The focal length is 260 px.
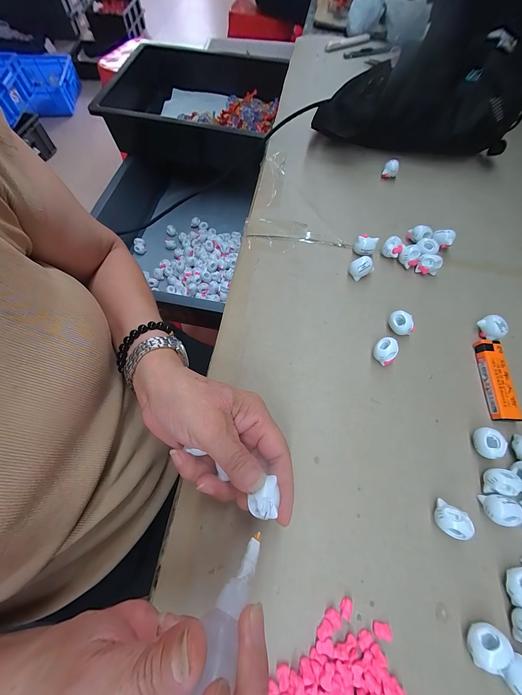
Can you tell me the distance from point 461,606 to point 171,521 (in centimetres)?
23.4

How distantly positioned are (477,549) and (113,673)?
26.1cm

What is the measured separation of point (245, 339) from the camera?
0.927ft

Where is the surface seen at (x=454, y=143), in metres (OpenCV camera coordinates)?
(0.304, -0.321, 0.405)

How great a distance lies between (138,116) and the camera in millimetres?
519

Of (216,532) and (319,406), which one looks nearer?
(216,532)

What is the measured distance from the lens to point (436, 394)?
259 millimetres

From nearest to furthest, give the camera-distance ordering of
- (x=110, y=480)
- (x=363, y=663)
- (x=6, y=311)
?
(x=6, y=311)
(x=363, y=663)
(x=110, y=480)

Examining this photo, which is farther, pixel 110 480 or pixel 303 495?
pixel 110 480

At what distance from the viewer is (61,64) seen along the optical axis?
1.50m

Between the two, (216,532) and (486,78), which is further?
(486,78)

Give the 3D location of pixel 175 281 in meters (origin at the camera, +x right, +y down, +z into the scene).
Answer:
(-0.195, -0.151, 0.592)

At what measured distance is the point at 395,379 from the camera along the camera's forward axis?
26.2 centimetres

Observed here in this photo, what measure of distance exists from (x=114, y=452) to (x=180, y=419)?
12.5cm

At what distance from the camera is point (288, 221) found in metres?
0.34

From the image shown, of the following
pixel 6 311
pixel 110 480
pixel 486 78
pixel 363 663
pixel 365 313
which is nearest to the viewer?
pixel 6 311

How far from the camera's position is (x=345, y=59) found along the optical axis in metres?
0.53

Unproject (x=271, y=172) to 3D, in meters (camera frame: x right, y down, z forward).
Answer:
(0.016, -0.260, 0.384)

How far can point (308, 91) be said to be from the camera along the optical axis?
678mm

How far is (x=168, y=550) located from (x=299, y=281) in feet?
0.95

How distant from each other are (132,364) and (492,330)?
1.174ft

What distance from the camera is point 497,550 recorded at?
0.692 feet

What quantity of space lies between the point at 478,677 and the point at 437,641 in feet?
0.11
